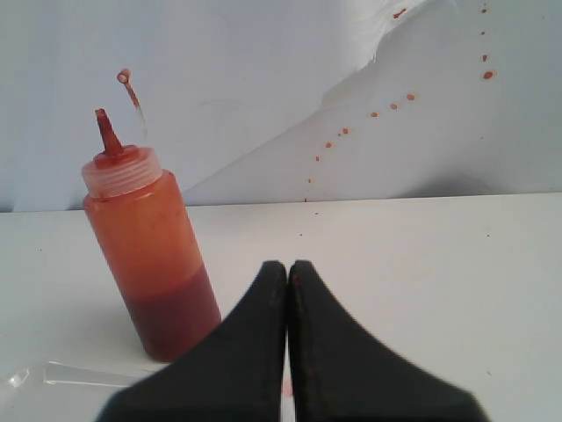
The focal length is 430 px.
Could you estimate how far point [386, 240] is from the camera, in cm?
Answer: That's 47 centimetres.
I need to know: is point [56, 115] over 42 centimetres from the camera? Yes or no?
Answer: yes
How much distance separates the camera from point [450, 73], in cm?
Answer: Estimated at 47 centimetres.
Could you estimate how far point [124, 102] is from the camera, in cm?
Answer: Approximately 60 centimetres.
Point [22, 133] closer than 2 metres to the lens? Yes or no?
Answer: yes
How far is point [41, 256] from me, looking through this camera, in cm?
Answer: About 61 centimetres from the camera.
